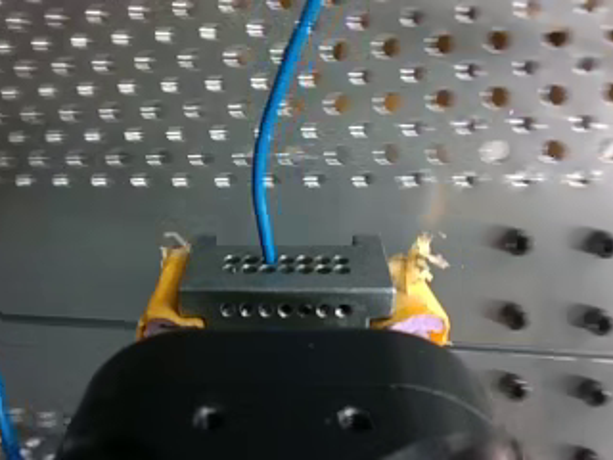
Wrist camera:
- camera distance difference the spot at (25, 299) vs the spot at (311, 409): 8.3 in.
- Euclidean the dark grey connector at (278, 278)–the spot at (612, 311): 6.5 in.
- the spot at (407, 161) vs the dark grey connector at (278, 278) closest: The dark grey connector at (278, 278).
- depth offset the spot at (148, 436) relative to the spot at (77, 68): -7.1 in.
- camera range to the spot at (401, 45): 8.7 in.
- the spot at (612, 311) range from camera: 8.9 in.
